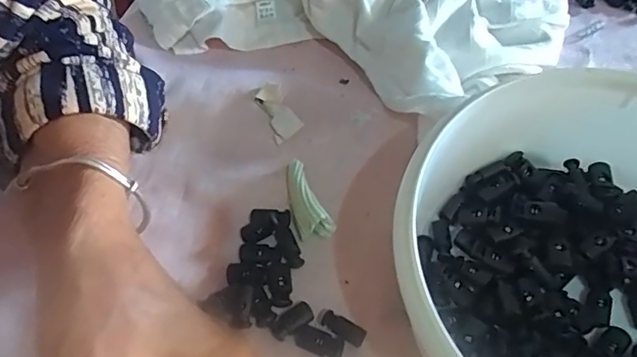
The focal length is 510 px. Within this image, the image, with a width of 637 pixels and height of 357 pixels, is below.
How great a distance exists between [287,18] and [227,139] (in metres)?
0.110

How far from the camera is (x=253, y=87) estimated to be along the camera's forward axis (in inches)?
12.05

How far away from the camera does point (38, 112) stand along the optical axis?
23.5 cm

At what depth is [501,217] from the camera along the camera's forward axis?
24.9cm

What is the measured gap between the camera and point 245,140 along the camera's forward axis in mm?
296

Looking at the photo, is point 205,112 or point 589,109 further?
point 205,112

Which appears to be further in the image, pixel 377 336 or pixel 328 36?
pixel 328 36

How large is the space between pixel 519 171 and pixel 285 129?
12.7 centimetres

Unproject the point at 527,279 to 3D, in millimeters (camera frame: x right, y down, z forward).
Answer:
(96, 47, 236)

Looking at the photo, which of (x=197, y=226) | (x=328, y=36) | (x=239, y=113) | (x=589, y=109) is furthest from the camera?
(x=328, y=36)

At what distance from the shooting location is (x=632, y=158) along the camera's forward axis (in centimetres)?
25.0

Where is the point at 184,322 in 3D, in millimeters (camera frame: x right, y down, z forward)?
(-49, 52, 185)

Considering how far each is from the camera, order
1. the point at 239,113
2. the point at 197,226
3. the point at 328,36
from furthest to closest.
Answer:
1. the point at 328,36
2. the point at 239,113
3. the point at 197,226

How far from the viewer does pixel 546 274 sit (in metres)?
0.236

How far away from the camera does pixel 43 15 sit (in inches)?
10.46

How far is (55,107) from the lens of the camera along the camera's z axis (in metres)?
0.235

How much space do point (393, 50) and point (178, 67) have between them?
0.433 feet

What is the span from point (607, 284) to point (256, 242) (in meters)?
0.170

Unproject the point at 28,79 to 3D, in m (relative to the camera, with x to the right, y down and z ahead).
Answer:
(-0.140, -0.048, 0.248)

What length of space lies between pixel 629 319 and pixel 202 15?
0.973ft

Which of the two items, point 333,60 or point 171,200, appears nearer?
point 171,200

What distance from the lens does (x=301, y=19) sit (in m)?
0.356

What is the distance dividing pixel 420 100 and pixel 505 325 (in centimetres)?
12.1
